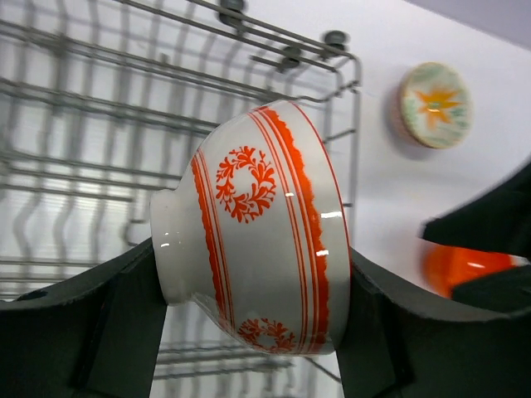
Prompt: Judging by the image, how wide do you think the striped bowl at (250, 232) is?
Response: Measured across, the striped bowl at (250, 232) comes to 6.4 cm.

Prompt: From where this photo was taken, how far away is the striped bowl at (250, 232)?
Response: By my estimate, the striped bowl at (250, 232) is 9.8 cm from the camera.

